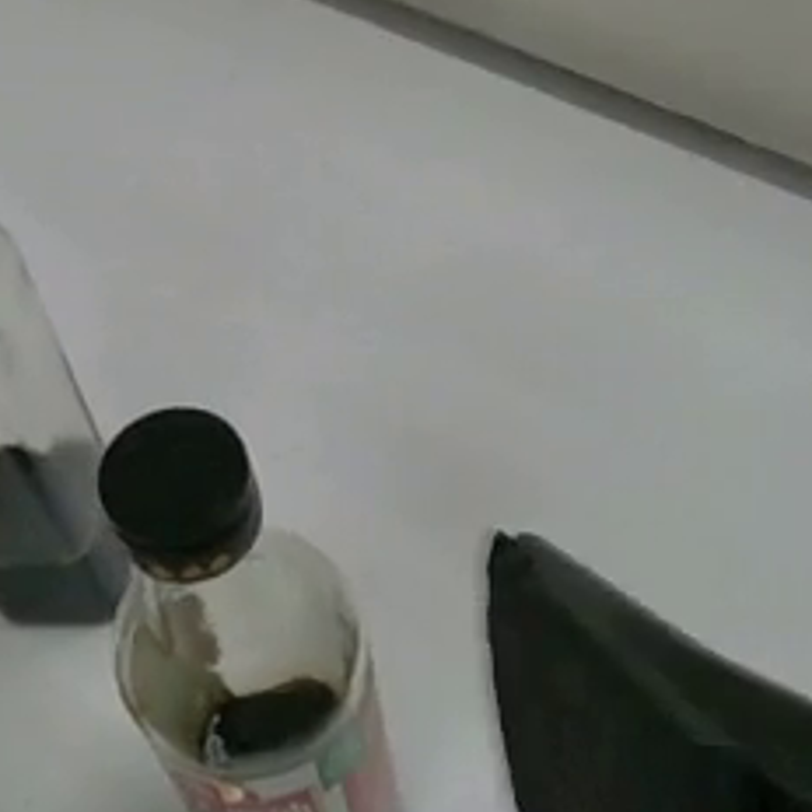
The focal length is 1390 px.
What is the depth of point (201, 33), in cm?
71.2
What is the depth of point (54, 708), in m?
0.518
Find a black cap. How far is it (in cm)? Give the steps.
Location: (180, 495)
Opposite edges: (152, 413), (207, 576)
Span in the image = √((207 - 152)² + (576 - 413)²) = 172 px
Actual span ≈ 3.5 cm
Depth = focal length × actual span / span in the image = 1390 × 3.5 / 172 = 28.3 cm
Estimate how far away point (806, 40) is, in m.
0.566
